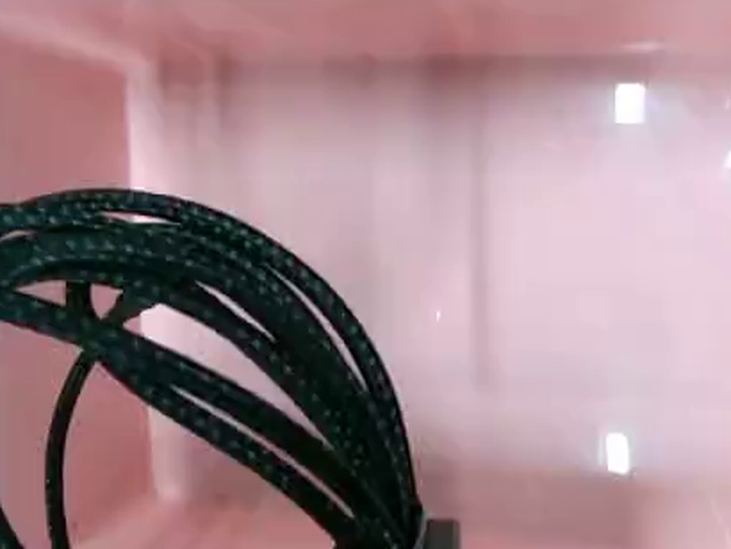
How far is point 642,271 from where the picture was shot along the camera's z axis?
11.11 inches

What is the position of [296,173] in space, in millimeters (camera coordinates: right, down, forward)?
(-30, -45, 325)

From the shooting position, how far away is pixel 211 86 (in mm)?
334

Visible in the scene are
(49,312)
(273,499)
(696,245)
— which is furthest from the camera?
(273,499)

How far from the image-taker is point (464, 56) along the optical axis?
11.59 inches

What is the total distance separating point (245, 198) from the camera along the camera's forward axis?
1.099 feet

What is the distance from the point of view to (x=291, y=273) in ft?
0.484

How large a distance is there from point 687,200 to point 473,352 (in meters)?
0.111

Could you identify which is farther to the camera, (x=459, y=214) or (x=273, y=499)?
(x=273, y=499)

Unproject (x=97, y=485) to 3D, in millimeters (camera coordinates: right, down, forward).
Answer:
(-128, 102, 337)

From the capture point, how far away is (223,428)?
140 millimetres

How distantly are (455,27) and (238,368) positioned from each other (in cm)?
18.5

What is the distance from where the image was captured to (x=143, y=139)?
0.348 meters

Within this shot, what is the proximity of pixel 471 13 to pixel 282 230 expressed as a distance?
13.6 centimetres

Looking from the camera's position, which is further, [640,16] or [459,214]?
[459,214]

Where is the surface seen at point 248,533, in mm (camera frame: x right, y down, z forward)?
(-58, 129, 341)

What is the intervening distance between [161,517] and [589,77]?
295 mm

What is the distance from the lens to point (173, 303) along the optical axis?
0.145 metres

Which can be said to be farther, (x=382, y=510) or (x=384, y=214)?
(x=384, y=214)

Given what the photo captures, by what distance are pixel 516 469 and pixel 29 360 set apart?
0.217m

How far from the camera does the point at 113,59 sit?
327 mm

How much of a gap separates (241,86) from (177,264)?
204mm

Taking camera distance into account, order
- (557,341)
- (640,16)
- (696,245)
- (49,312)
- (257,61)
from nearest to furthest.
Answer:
(49,312), (640,16), (696,245), (557,341), (257,61)
